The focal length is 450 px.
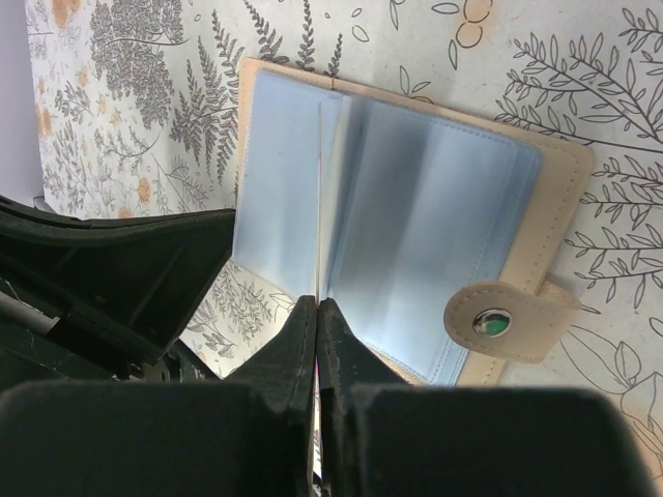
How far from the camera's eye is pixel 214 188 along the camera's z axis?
26.6cm

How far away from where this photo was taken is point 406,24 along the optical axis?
0.523 feet

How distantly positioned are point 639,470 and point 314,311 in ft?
0.336

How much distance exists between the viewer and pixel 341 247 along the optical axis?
0.191 metres

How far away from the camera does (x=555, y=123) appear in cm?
13.2

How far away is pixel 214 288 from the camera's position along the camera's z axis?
287 mm

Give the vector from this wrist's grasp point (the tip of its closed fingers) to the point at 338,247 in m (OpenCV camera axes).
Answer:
(0.007, -0.020, 0.043)

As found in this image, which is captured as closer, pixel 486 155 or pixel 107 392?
pixel 107 392

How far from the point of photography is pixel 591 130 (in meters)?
0.126

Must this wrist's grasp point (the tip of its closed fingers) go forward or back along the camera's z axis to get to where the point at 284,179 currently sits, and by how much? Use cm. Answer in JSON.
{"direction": "forward", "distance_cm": 5.1}

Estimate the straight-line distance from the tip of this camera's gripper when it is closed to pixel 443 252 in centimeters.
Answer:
5.1

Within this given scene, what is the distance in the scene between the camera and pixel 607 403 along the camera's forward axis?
0.033 m

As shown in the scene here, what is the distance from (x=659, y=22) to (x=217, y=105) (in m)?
0.202

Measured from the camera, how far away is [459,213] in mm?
158

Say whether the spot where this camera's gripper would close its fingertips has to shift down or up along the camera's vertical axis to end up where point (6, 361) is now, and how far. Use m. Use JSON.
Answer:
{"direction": "down", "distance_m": 0.026}

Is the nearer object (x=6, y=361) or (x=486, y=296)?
(x=486, y=296)

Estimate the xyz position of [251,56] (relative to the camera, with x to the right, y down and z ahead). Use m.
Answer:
(-0.040, -0.096, 0.222)

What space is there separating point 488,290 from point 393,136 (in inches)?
3.08

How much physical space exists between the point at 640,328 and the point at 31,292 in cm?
21.0

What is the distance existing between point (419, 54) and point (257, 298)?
155 millimetres

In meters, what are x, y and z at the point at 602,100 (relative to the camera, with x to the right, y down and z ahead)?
(0.073, -0.040, 0.123)

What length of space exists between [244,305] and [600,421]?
24.5 cm

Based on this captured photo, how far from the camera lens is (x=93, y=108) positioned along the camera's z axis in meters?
0.382

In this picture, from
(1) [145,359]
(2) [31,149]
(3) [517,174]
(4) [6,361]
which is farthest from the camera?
(2) [31,149]

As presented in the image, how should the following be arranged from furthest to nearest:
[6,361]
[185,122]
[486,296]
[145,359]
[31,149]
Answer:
[31,149] → [185,122] → [145,359] → [6,361] → [486,296]

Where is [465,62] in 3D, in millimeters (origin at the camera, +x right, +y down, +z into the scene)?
(44, -61, 147)

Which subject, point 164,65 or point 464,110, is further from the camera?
point 164,65
